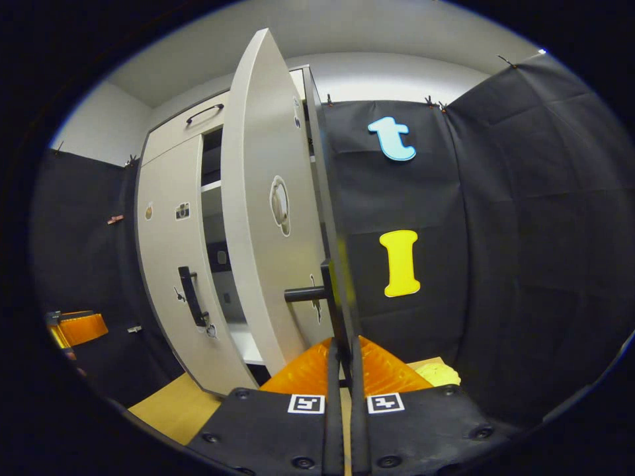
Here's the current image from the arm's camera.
Query: Point column 517, row 199 and point column 210, row 283: distance? In inches, please. Digits only.
Result: 39.1
Query: Work out how far point column 223, row 133 is from the camera's viewpoint. In inches, please. Digits only.
Result: 4.4
Query: is point column 387, row 208 more distant from the lens than point column 276, row 229
Yes or no?
Result: yes
Query: How far into the scene is point column 424, row 241, counting from the camera? In inches, please. Digits only.
Result: 31.8
Query: distance from camera to point column 517, row 199? In inches, please. Digits only.
Result: 20.2
